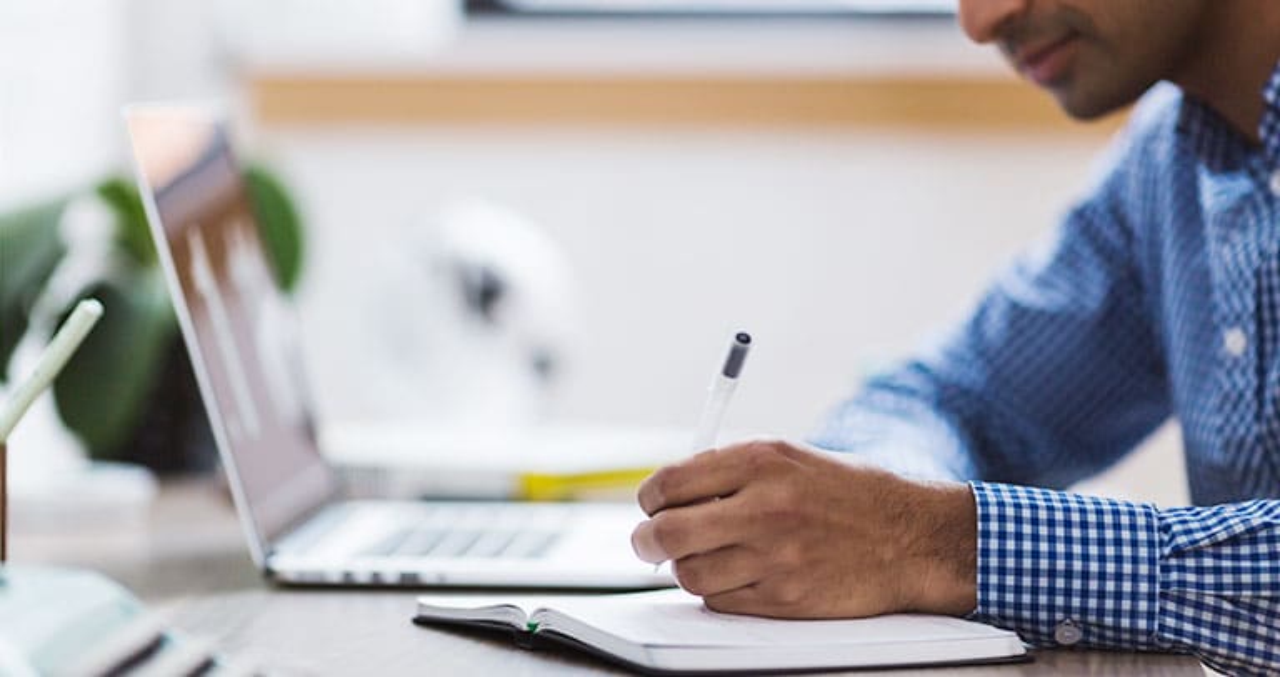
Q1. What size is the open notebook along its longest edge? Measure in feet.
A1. My estimate is 0.9ft.

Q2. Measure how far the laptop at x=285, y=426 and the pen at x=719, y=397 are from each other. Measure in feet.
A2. 1.2ft or so.

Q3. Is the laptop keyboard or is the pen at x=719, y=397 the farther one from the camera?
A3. The laptop keyboard, by depth.

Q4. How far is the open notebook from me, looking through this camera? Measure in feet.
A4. Looks like 3.9ft.

